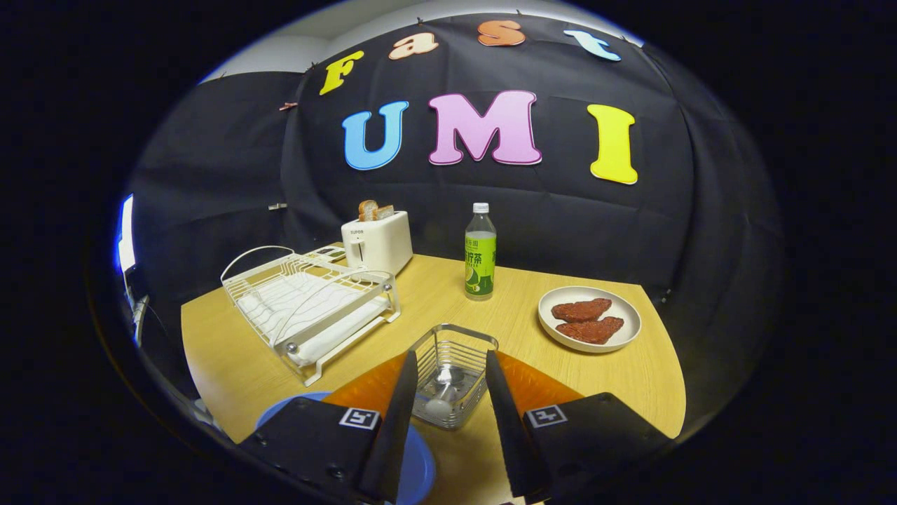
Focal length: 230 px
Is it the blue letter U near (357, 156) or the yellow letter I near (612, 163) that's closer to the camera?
the yellow letter I
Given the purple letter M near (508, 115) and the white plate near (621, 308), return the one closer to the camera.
the white plate
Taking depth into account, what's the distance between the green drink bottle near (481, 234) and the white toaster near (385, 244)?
22.0 centimeters
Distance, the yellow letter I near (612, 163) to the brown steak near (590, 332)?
54.5 centimeters
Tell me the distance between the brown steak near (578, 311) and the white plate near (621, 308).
10.3 centimeters
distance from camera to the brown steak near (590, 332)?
30.2 centimeters
